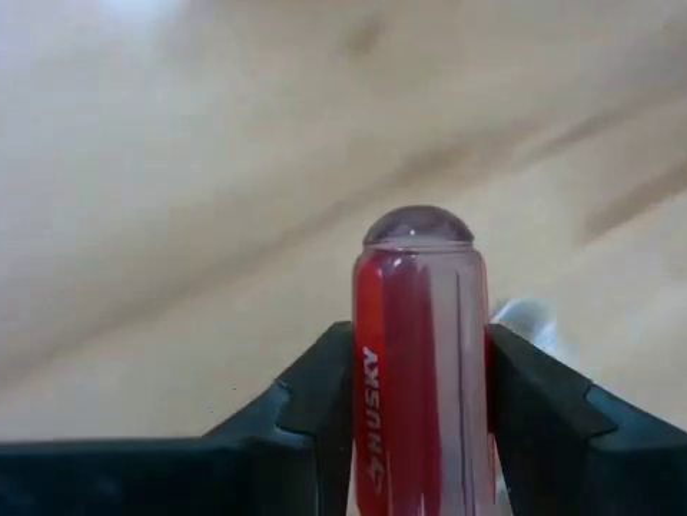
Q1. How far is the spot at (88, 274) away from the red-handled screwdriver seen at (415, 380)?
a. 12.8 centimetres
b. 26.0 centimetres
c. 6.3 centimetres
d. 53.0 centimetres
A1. a.

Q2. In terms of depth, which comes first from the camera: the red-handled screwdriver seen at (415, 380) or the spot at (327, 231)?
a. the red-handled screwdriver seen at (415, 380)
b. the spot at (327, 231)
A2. a.

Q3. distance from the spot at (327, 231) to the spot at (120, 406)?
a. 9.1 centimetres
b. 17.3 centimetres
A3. a.

